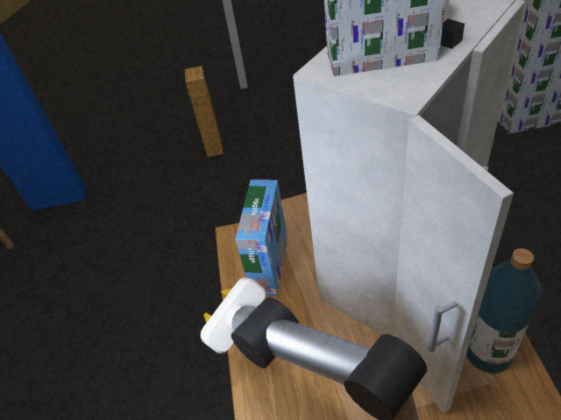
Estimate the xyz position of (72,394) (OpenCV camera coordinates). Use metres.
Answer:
(-0.693, 0.614, 1.739)

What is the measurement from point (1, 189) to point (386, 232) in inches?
88.67

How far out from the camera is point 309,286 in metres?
1.185

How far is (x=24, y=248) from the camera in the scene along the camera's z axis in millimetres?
2224

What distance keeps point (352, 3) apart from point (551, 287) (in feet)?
4.966

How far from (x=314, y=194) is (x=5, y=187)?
6.973 ft

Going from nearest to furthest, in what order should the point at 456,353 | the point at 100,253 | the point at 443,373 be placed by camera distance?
1. the point at 456,353
2. the point at 443,373
3. the point at 100,253

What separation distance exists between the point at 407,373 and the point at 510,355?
1.296 ft

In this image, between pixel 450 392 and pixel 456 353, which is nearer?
pixel 456 353

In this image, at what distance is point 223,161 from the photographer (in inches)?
96.51

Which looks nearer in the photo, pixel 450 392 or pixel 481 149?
pixel 450 392

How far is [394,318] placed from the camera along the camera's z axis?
98.7cm

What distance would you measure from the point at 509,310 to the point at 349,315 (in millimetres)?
360

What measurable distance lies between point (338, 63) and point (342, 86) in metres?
0.032

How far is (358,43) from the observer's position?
0.694 metres

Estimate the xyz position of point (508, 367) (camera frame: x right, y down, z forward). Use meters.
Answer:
(0.439, 0.302, 1.003)

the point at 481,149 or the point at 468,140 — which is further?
the point at 481,149

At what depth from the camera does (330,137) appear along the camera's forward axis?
77.5 cm

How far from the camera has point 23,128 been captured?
206.5 centimetres

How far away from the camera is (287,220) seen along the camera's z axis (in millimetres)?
1329

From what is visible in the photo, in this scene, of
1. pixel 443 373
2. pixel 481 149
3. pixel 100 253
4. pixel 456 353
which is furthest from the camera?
pixel 100 253

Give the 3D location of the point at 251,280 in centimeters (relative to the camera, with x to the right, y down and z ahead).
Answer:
(-5.3, 12.8, 94.6)

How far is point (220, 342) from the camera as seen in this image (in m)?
0.919
